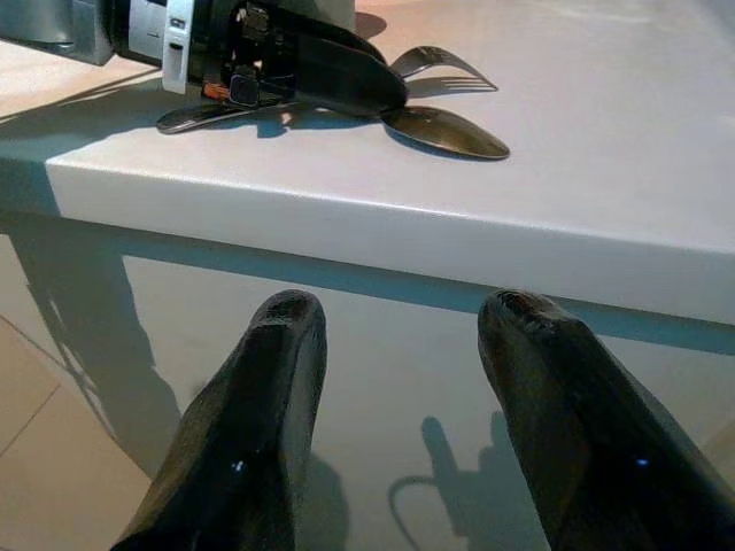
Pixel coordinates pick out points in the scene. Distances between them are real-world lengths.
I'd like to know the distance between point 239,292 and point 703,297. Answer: roughly 22 cm
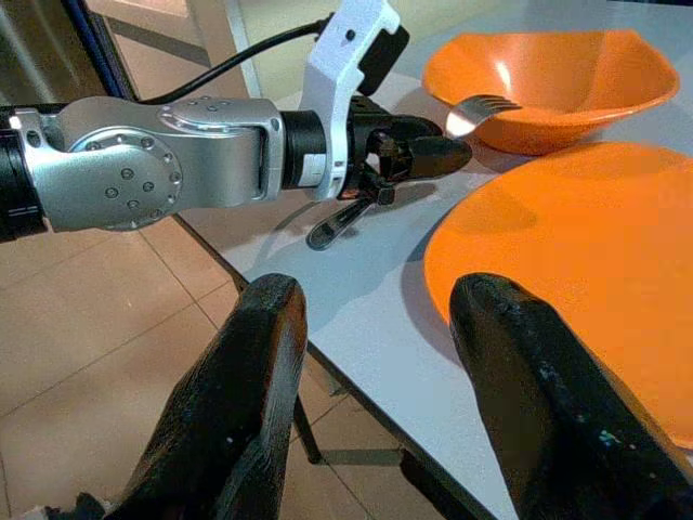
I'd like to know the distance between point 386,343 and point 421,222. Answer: roughly 10 cm
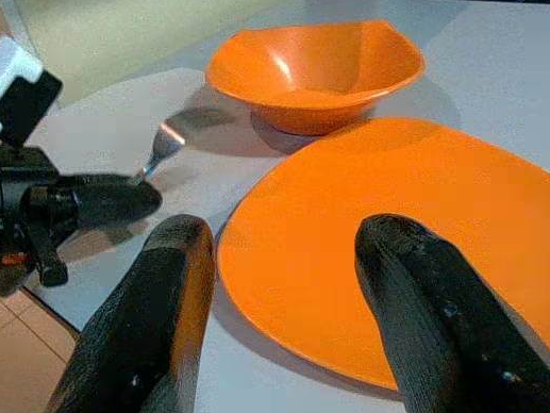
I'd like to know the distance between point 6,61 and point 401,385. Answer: roughly 21 cm
